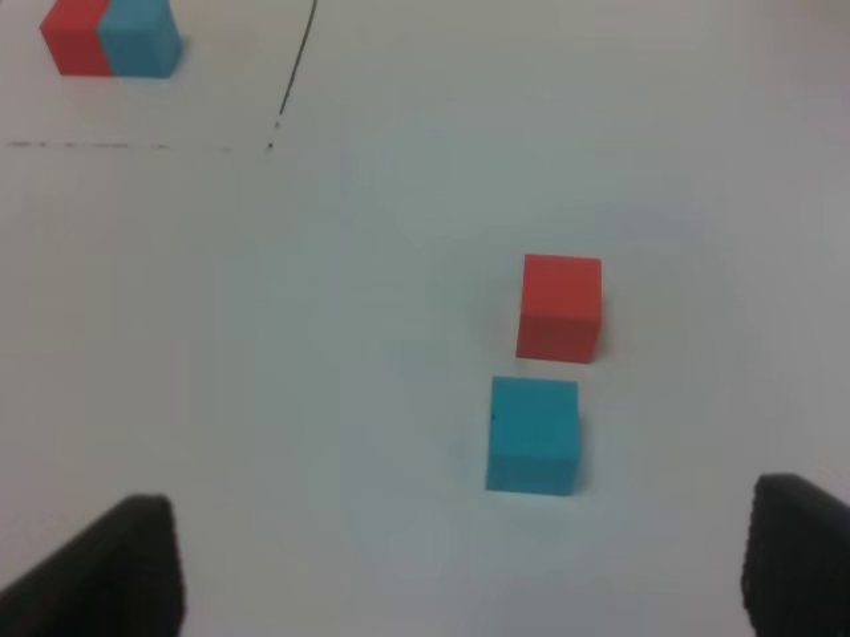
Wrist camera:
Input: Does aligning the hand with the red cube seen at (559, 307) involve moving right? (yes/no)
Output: Yes
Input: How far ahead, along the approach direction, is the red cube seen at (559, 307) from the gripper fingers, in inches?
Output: Approx. 10.2in
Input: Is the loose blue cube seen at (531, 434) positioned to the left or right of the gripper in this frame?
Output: Right
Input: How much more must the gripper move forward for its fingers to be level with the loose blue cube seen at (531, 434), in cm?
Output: Approx. 20.5cm
